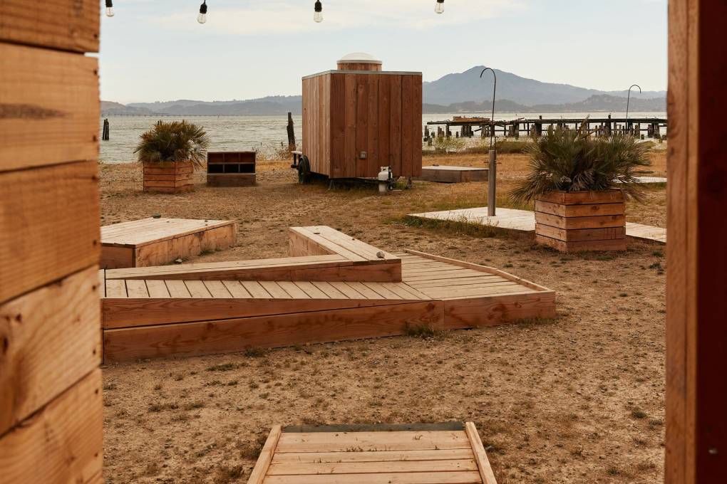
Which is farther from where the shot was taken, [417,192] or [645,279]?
[417,192]

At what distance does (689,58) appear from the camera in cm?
133

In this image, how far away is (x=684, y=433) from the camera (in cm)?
138

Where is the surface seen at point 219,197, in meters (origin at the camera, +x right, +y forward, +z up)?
(-2.90, 14.86, 0.90)

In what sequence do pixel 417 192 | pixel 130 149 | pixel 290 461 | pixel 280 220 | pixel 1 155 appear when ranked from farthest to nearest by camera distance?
pixel 130 149
pixel 417 192
pixel 280 220
pixel 290 461
pixel 1 155

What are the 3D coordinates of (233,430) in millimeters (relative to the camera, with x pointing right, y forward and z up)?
(-666, 3785, -969)

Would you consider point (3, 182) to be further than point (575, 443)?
No

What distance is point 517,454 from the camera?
348cm

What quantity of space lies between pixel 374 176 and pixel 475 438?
40.3 feet

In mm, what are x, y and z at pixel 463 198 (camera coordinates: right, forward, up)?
(1869, 13797, 805)

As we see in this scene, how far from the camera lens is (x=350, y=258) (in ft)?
19.6

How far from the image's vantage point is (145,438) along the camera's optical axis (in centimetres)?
368

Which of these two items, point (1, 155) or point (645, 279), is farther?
point (645, 279)

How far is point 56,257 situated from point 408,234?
29.0 ft

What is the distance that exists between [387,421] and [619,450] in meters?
1.16

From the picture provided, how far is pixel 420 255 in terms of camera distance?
757 cm

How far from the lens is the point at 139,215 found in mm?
11969

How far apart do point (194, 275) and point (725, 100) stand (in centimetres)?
477

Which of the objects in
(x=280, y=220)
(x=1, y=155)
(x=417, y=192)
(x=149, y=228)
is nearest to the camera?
(x=1, y=155)

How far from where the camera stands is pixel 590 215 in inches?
336

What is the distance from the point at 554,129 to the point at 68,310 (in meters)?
8.22

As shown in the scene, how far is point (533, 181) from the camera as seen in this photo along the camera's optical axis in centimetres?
877

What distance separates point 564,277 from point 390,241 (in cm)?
275
